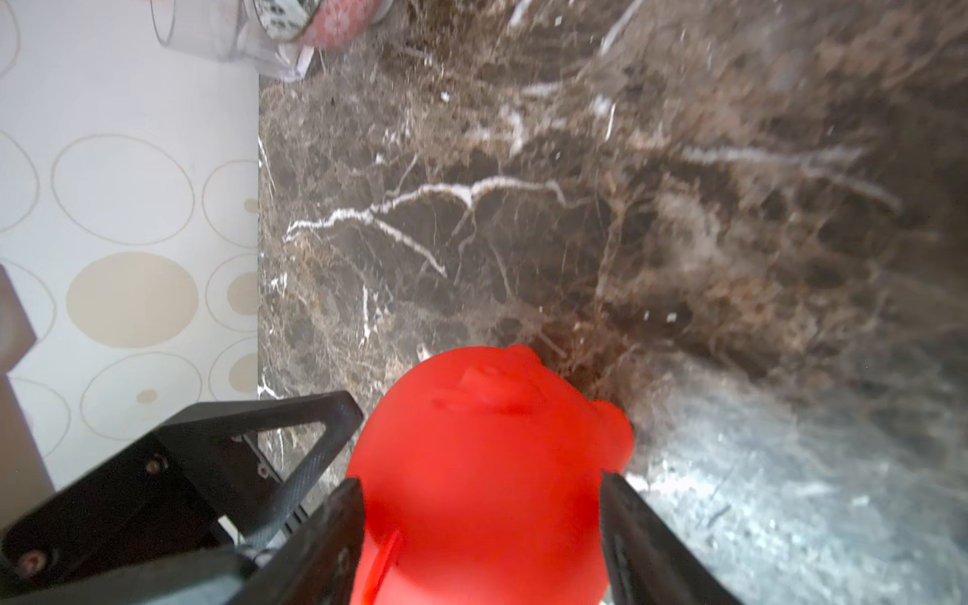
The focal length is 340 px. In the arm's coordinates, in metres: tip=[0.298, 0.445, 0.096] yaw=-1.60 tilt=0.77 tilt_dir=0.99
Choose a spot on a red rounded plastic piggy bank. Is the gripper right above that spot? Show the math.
Red rounded plastic piggy bank: pixel (485, 450)
Where the gripper would land: (484, 494)
Gap right in the image ≈ 0.000 m
Gap up in the image ≈ 0.012 m
Image right, in the arm's axes = (cos(yaw), sin(yaw)) = (cos(-1.60), sin(-1.60)) = (-0.029, -1.000)
Image up, in the arm's axes = (-sin(yaw), cos(yaw)) = (1.000, -0.029)
Move = gap right × image right + gap up × image up = 0.000 × (-0.029, -1.000) + 0.012 × (1.000, -0.029) = (0.012, 0.000) m
Target = tip + move = (0.298, 0.445) + (0.012, 0.000) = (0.310, 0.445) m
Length of the move = √(0.012² + 0.000²) = 0.012 m
Lined up (within 0.02 m)? 0.012 < 0.02, so yes
